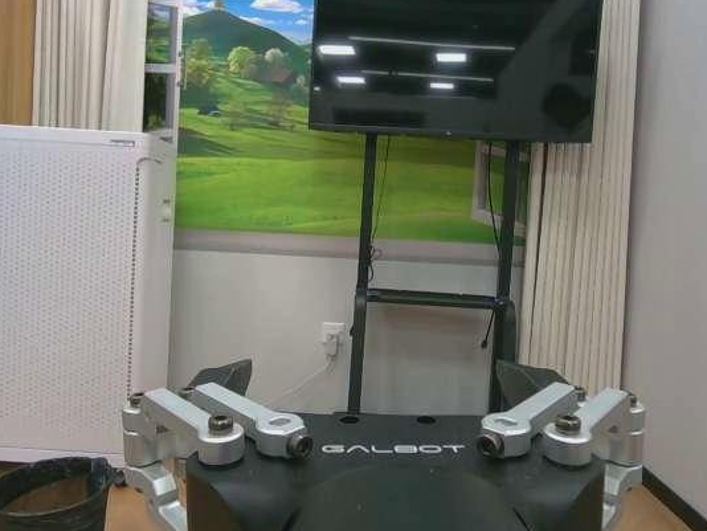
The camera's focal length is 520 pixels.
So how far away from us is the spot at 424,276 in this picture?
The camera is separated from the spot at 424,276 by 2.04 metres.
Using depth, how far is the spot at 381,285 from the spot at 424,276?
Between the spot at 381,285 and the spot at 424,276, the distance is 0.17 metres.
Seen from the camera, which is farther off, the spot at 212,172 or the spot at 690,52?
Seen from the camera, of the spot at 212,172 and the spot at 690,52 the further one is the spot at 212,172.
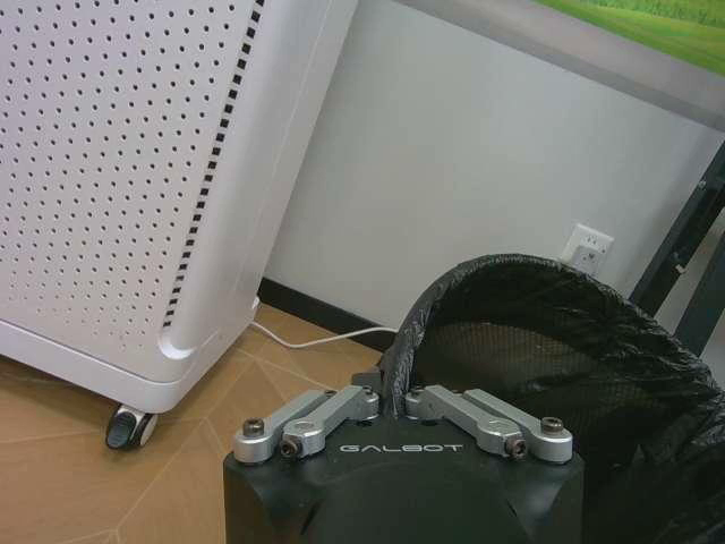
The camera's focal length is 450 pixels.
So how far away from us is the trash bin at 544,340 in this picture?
The camera is separated from the trash bin at 544,340 by 0.28 metres.
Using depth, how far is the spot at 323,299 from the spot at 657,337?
Between the spot at 323,299 and the spot at 657,337, the distance is 0.81 metres.
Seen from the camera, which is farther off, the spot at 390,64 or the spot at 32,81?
Seen from the camera, of the spot at 390,64 and the spot at 32,81 the further one is the spot at 390,64.
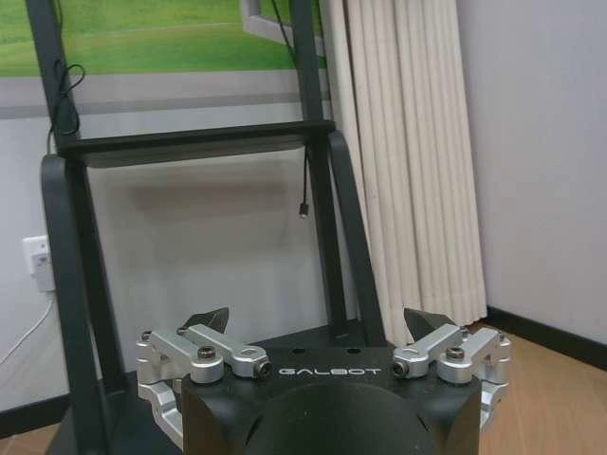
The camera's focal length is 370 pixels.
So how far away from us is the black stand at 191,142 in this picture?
The camera is separated from the black stand at 191,142 by 0.63 metres.
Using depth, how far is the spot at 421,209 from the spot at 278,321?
Between the spot at 421,209 and the spot at 278,321, the distance is 0.49 metres.
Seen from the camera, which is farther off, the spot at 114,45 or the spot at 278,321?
Seen from the camera, of the spot at 114,45 and the spot at 278,321 the further one is the spot at 278,321.
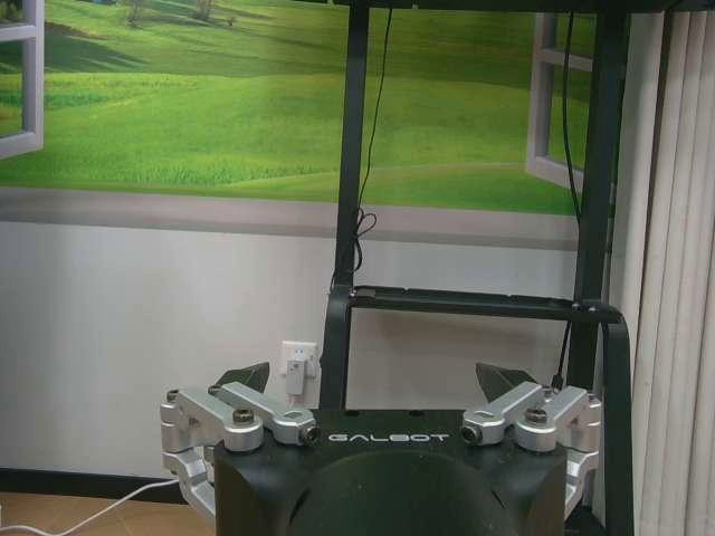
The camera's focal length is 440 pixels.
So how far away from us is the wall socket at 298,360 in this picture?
The camera is separated from the wall socket at 298,360 by 1.04 metres.
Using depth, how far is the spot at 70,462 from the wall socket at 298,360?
Between the spot at 70,462 and the wall socket at 298,360, the distance is 0.65 metres.
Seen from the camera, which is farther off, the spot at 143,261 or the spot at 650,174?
Seen from the camera, of the spot at 143,261 and the spot at 650,174 the further one is the spot at 143,261.
